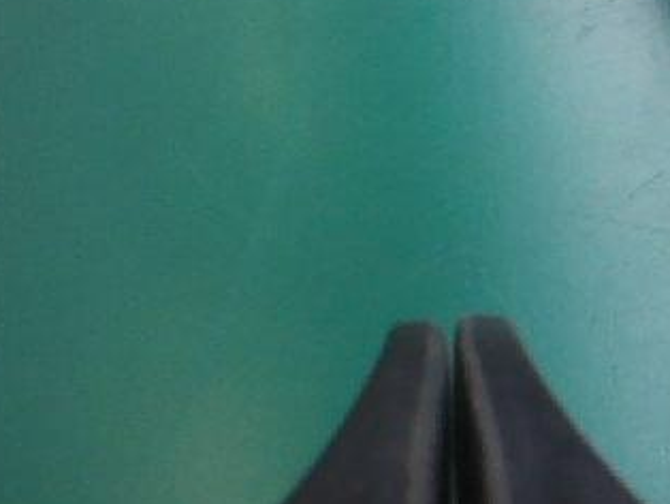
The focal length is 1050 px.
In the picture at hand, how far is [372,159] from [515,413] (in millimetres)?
296

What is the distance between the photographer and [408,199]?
0.368 meters

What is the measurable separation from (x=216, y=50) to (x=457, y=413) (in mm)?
377

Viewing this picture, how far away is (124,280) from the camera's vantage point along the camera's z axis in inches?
14.88

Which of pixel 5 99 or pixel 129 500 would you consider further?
pixel 5 99

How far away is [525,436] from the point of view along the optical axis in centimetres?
9.1

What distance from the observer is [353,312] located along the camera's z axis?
341 millimetres

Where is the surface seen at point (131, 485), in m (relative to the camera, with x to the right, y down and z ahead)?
(-0.057, 0.066, 0.322)

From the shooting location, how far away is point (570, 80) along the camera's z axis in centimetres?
38.7

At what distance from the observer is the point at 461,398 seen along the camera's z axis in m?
0.100

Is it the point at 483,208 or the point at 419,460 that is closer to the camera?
the point at 419,460

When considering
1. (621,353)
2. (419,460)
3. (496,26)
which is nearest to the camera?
(419,460)

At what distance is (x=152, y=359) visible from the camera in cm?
35.1

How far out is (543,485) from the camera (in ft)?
0.273

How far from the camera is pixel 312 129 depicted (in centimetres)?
40.7

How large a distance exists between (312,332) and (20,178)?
6.22 inches

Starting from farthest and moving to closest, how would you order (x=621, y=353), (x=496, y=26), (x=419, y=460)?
(x=496, y=26)
(x=621, y=353)
(x=419, y=460)

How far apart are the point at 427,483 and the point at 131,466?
251mm

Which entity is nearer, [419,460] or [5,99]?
[419,460]

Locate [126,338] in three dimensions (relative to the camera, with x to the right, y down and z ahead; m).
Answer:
(-0.067, 0.027, 0.359)

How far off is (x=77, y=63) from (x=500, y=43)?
19.2 centimetres

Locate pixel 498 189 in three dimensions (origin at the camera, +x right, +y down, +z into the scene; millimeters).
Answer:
(56, -21, 359)

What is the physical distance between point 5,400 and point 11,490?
0.114 feet
